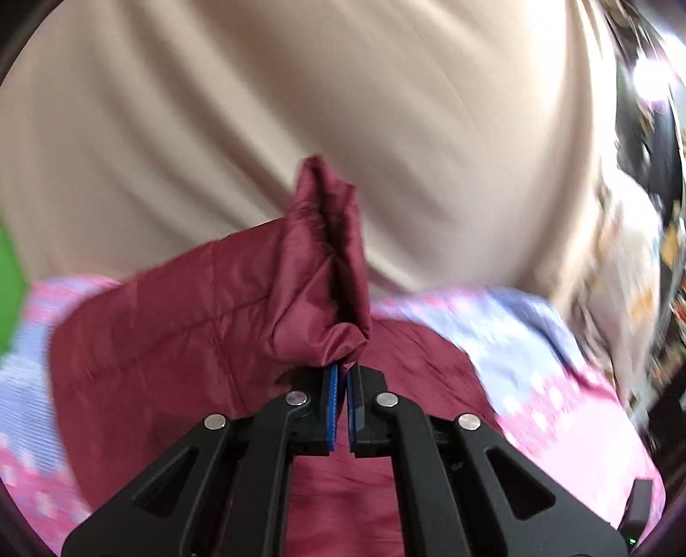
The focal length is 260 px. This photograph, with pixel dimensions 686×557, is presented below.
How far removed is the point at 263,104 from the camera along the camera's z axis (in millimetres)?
237

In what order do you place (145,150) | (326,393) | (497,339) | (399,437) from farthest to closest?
(497,339), (145,150), (326,393), (399,437)

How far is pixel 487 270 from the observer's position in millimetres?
517

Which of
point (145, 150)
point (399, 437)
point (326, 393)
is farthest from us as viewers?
point (145, 150)

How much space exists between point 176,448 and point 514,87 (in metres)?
0.512

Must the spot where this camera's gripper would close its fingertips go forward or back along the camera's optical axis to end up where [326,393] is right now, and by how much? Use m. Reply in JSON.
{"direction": "back", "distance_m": 0.049}

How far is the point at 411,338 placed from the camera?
433 millimetres

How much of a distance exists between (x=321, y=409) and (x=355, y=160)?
0.975 ft

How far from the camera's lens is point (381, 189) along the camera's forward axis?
33.4 centimetres

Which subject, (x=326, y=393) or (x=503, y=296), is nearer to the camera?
(x=326, y=393)

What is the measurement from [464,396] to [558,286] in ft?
1.418

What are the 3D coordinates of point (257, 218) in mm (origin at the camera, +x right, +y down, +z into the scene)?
(-110, -79, 316)

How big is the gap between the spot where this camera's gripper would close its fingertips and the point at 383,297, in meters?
0.365

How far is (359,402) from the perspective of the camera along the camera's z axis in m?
0.079

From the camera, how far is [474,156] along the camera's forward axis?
32.2 cm

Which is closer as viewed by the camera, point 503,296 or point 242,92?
point 242,92

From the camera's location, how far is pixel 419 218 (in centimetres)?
37.7

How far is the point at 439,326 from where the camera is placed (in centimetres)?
47.7

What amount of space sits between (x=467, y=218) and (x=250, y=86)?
0.375 meters

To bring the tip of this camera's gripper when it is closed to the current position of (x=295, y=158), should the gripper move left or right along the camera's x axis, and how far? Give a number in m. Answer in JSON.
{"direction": "left", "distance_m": 0.056}

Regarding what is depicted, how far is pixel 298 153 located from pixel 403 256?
0.233m

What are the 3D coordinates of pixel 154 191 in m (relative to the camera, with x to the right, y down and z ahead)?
(-0.236, -0.111, 0.251)

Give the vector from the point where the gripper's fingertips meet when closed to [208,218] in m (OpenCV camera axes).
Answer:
(-0.171, -0.114, 0.165)

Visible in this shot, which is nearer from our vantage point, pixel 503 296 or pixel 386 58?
pixel 386 58

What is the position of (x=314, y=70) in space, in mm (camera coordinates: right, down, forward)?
(-32, -234, 222)

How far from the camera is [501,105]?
0.275m

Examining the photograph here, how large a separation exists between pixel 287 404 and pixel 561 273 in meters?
0.713
